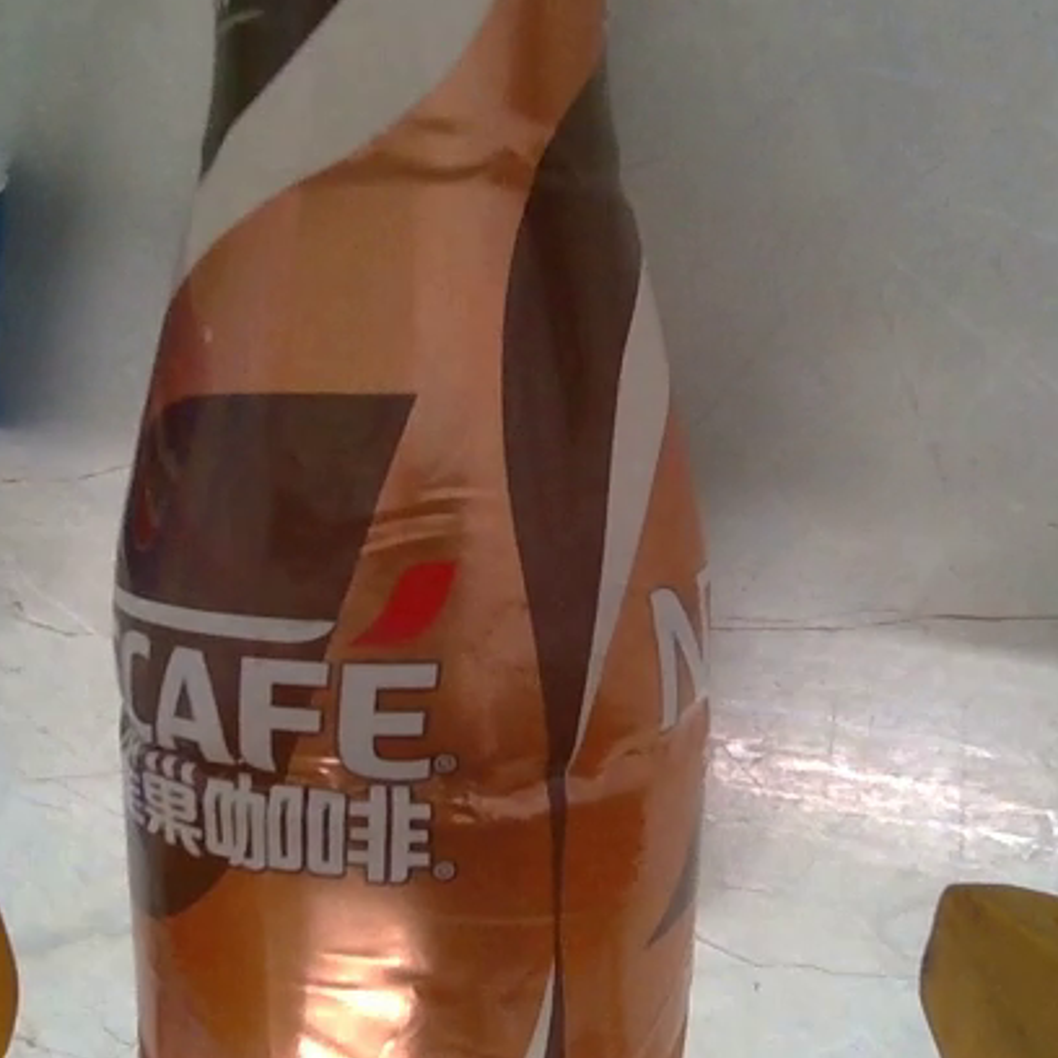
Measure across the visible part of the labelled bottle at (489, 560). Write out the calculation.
Real span ~ 5.1 cm
Opposite edges: (120, 560), (701, 560)
Span in pixels = 701 - 120 = 581 px
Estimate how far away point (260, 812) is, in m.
0.081
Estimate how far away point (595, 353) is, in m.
0.083
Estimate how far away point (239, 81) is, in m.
0.081
